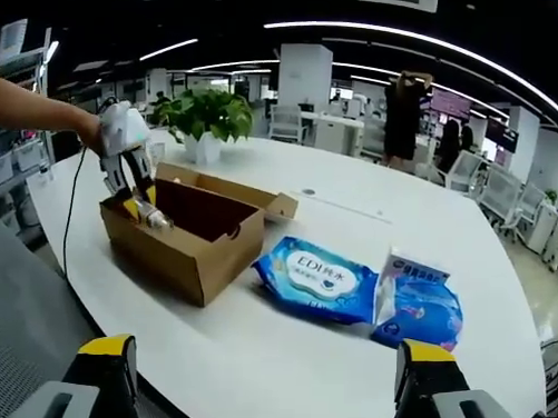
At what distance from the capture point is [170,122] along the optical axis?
2.466 ft

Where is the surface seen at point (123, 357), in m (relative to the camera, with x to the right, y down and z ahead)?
(-0.064, 0.060, 0.067)

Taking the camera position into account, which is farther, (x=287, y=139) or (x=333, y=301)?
(x=287, y=139)

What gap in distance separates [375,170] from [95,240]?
105.6cm

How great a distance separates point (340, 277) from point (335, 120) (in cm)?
319.0

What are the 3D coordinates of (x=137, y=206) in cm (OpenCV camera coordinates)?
(-24.1, -0.9, 35.3)

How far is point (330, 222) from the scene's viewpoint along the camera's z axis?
53.6 cm

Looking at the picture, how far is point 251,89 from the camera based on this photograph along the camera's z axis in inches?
221.48

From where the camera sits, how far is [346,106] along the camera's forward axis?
5.151 metres

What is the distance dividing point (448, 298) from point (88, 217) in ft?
2.568

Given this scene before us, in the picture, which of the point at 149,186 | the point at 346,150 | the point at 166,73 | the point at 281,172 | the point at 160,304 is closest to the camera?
the point at 160,304

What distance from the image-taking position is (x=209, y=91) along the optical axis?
0.733 meters

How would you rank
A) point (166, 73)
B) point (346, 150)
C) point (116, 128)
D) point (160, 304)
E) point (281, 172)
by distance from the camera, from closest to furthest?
1. point (116, 128)
2. point (160, 304)
3. point (281, 172)
4. point (346, 150)
5. point (166, 73)

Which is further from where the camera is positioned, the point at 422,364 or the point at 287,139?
the point at 287,139

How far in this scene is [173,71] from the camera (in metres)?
5.068

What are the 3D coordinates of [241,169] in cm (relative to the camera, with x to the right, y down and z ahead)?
(-13.4, -14.3, 83.0)

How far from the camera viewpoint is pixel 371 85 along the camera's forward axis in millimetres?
5443

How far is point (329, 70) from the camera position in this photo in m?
5.166

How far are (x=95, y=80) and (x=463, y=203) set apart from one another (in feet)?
23.660

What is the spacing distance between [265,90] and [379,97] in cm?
304.3

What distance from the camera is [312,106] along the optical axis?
5269 mm

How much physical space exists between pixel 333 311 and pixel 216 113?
2.434 feet

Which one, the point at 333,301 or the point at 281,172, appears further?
the point at 281,172
